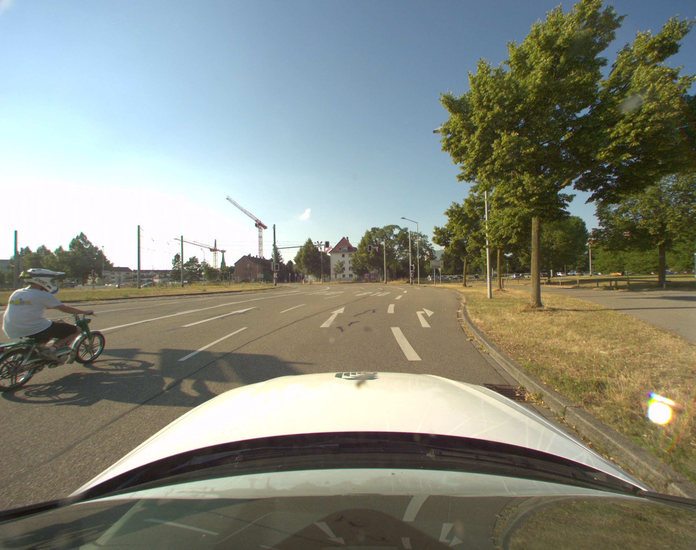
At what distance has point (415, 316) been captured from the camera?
9.70 meters

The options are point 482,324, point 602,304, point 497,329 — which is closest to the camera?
point 497,329

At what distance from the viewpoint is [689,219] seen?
1493cm

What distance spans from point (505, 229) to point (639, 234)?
11.5 m

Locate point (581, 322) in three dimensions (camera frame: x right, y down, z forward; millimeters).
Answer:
(6457, 1376, 7363)

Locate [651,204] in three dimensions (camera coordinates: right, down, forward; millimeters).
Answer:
(16588, -3797, 14458)

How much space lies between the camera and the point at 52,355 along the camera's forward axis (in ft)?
13.3

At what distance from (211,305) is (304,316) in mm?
7216

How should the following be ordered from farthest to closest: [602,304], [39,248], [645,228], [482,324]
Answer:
[39,248]
[645,228]
[602,304]
[482,324]

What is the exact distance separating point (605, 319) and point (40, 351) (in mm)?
12440

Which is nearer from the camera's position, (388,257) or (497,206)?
(497,206)

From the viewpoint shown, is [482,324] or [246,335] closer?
[246,335]

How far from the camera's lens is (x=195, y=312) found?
1134 centimetres

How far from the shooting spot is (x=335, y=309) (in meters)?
11.7

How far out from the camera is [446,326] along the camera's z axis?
7.70 meters

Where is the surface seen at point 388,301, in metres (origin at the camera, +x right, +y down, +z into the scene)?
(2.03, 1.59, 14.95)

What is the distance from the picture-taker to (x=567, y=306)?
10532 mm

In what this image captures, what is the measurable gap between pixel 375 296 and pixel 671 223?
1676cm

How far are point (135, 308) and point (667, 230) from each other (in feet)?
93.6

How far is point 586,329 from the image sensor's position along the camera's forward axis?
21.6 feet

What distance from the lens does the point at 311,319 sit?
926 centimetres

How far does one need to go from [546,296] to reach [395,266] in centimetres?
4639
